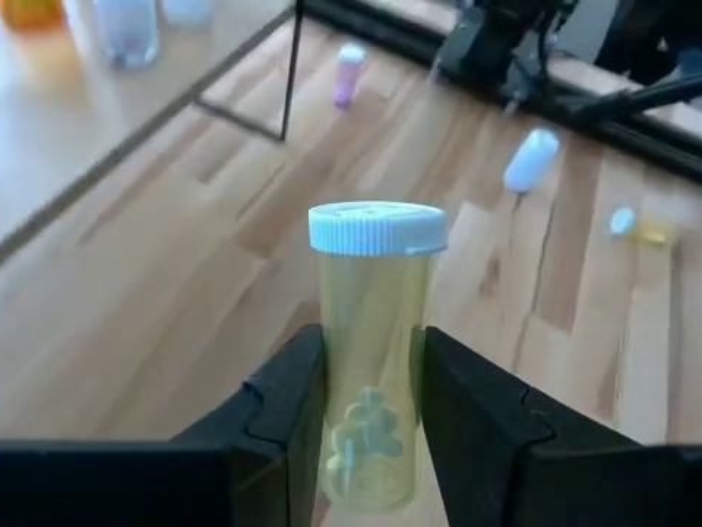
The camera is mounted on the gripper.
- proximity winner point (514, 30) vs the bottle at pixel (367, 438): the bottle at pixel (367, 438)
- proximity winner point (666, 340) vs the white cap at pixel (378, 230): the white cap at pixel (378, 230)
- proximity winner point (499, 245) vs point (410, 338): point (410, 338)
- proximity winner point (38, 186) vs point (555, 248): point (38, 186)
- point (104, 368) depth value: 32.9 cm
